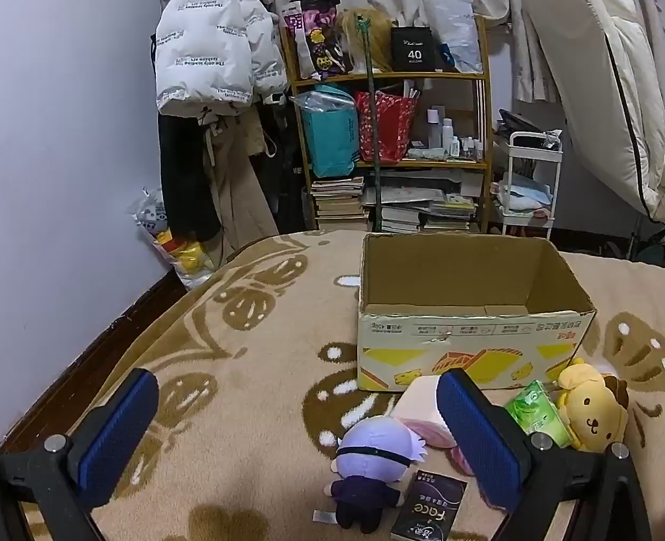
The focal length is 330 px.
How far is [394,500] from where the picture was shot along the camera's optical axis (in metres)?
0.224

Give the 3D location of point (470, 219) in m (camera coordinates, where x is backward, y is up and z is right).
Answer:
(-1.207, 0.198, 0.548)

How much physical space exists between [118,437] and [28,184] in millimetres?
1102

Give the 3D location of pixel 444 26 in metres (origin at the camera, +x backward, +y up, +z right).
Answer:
(-0.849, 0.822, 0.406)

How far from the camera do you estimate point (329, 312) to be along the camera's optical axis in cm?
46.0

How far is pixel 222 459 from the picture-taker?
0.891 ft

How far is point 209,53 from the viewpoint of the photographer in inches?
27.84

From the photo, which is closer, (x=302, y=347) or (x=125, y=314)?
(x=302, y=347)

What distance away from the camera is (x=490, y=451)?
6.9 cm

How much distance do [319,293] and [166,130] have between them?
869mm

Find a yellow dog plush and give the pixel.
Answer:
[594, 414]

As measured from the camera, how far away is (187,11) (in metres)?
0.655

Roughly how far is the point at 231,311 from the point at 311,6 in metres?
1.003

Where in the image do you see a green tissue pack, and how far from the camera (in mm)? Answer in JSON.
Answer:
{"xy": [538, 411], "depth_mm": 243}

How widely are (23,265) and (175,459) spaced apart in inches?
36.03

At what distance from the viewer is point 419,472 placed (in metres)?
0.241

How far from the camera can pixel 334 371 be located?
1.192ft

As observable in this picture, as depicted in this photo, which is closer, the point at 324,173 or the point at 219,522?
the point at 219,522

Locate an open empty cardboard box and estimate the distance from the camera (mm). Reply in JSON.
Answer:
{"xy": [474, 350], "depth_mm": 282}

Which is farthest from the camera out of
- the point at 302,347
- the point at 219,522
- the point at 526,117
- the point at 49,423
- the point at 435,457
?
the point at 526,117
